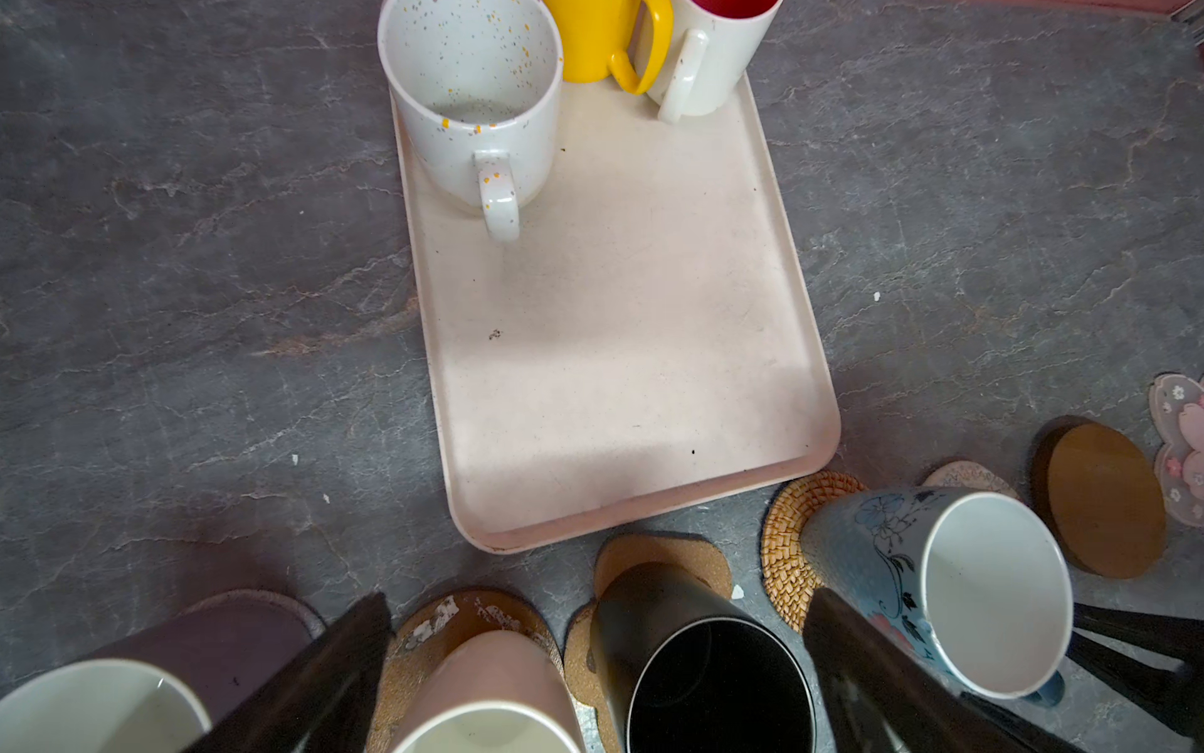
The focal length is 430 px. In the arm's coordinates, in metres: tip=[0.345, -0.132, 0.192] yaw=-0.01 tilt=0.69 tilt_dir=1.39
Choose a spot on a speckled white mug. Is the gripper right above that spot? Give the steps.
Speckled white mug: pixel (470, 56)
Spot straight below the gripper: (552, 524)
Gap right in the picture ≈ -0.059 m
Gap up in the picture ≈ 0.263 m
Picture right, in the arm's axes = (cos(yaw), sin(yaw)) = (cos(-0.01), sin(-0.01)) = (1.000, -0.010)
Picture up, in the arm's axes = (-sin(yaw), cos(yaw)) = (0.010, 1.000)
Move = gap right × picture right + gap up × picture up = -0.059 × (1.000, -0.010) + 0.263 × (0.010, 1.000) = (-0.056, 0.264) m
Target = tip + move = (0.345, -0.132) + (-0.056, 0.264) = (0.289, 0.132) m
Distance to move = √((-0.056)² + 0.264²) = 0.270 m
Lined up (within 0.02 m)? 0.270 ≥ 0.02, so no
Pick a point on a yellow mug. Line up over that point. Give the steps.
Yellow mug: pixel (596, 24)
Spot straight below the gripper: (552, 524)
Gap right in the picture ≈ 0.019 m
Gap up in the picture ≈ 0.293 m
Picture right, in the arm's axes = (cos(yaw), sin(yaw)) = (cos(-0.01), sin(-0.01)) = (1.000, -0.010)
Picture up, in the arm's axes = (-sin(yaw), cos(yaw)) = (0.010, 1.000)
Move = gap right × picture right + gap up × picture up = 0.019 × (1.000, -0.010) + 0.293 × (0.010, 1.000) = (0.022, 0.293) m
Target = tip + move = (0.345, -0.132) + (0.022, 0.293) = (0.367, 0.161) m
Distance to move = √(0.022² + 0.293²) = 0.294 m
Lined up already (within 0.02 m)? 0.294 ≥ 0.02, so no
